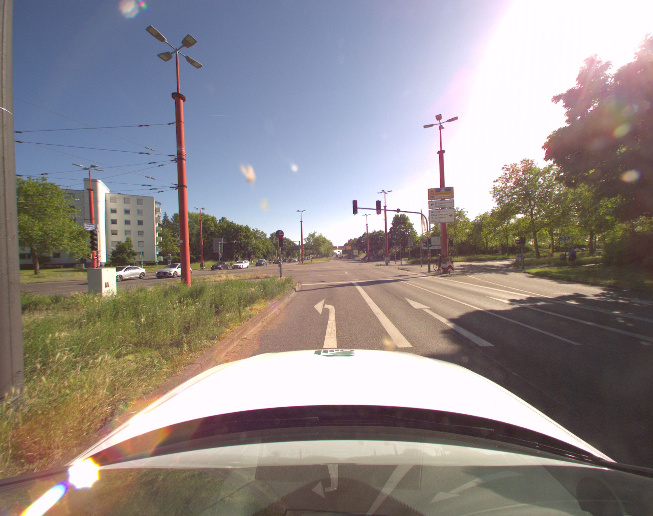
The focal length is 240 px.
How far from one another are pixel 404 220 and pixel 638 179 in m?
65.8

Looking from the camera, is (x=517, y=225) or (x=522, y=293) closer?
(x=522, y=293)

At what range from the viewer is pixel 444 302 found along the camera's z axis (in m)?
7.88

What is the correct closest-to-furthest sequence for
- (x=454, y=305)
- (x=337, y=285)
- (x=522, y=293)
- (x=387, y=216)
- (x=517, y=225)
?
(x=454, y=305) < (x=522, y=293) < (x=337, y=285) < (x=387, y=216) < (x=517, y=225)

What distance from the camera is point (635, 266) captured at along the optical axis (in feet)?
42.2

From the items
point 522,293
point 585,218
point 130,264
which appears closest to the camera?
point 522,293

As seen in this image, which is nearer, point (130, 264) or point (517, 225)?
point (517, 225)

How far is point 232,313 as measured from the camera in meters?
5.82

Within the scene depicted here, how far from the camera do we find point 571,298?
827 cm

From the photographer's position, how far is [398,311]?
6673 millimetres

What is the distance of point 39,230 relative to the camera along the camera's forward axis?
36.5 meters

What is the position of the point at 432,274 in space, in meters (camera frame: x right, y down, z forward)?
(8.18, 1.44, 19.75)

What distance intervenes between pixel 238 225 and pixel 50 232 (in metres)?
41.3

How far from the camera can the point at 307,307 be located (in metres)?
7.44

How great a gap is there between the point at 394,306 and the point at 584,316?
14.8 ft

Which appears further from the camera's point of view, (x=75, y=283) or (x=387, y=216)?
(x=387, y=216)

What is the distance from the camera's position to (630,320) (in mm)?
5494

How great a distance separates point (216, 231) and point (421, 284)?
248ft

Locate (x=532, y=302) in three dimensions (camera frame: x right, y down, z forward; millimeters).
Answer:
(6265, 1414, 7602)

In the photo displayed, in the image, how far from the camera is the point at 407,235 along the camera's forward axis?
73036 mm

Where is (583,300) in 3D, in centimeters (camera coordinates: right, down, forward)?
(801, 140, 777)

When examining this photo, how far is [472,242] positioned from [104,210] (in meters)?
102

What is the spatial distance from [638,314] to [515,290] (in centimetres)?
424
